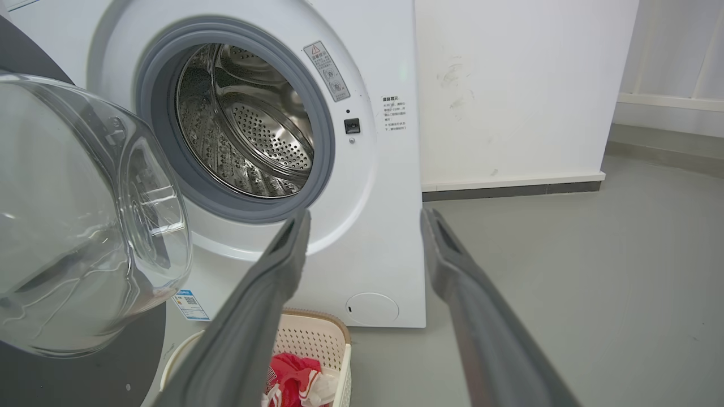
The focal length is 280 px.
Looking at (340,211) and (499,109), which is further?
(499,109)

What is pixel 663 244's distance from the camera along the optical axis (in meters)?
0.75

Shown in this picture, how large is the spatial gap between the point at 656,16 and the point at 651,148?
546 mm

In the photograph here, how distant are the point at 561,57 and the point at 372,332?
965 millimetres

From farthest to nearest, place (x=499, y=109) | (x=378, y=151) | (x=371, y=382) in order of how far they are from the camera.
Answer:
1. (x=499, y=109)
2. (x=371, y=382)
3. (x=378, y=151)

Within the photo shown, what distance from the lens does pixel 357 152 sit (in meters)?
0.44

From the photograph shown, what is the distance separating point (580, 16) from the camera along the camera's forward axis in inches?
30.45

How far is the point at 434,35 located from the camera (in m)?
0.84

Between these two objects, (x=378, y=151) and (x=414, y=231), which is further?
(x=414, y=231)

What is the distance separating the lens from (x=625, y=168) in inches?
44.47

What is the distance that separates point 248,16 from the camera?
0.37 meters

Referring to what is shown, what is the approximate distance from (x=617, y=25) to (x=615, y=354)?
0.89 m

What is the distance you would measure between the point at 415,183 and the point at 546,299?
1.676 feet

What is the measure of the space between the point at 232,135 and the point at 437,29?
2.296ft

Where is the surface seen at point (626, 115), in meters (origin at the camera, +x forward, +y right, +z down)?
(1.278, 1.279, -0.399)

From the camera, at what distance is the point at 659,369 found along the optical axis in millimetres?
487

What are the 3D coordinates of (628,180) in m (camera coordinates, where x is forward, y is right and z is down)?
(1.048, 1.049, -0.072)

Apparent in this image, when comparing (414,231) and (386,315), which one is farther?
(386,315)

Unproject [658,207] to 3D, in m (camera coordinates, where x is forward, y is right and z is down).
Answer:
(0.885, 1.002, 0.027)

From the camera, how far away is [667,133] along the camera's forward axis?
124.1cm

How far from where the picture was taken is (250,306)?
0.233ft

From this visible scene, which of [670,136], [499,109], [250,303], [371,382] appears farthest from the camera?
[670,136]
